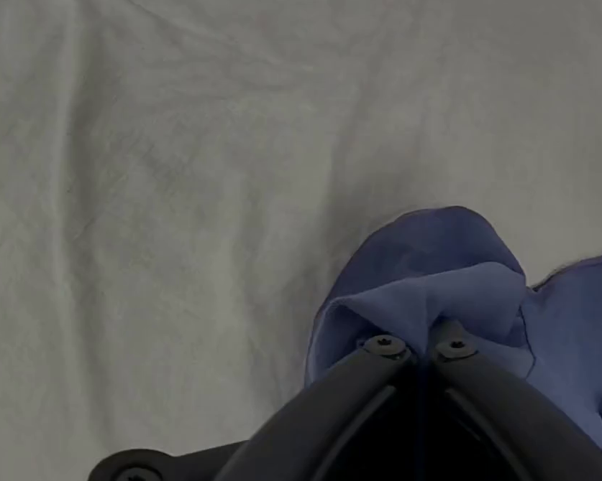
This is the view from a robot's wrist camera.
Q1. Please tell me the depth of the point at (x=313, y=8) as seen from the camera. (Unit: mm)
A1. 327 mm.

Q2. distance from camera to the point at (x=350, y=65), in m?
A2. Depth: 0.300 m.

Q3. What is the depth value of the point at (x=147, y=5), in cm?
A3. Approximately 31.5 cm.

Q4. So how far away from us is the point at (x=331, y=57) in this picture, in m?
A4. The point at (x=331, y=57) sits about 0.302 m away.

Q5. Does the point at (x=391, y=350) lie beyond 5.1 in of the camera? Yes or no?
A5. no

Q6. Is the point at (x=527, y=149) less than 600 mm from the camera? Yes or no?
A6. yes

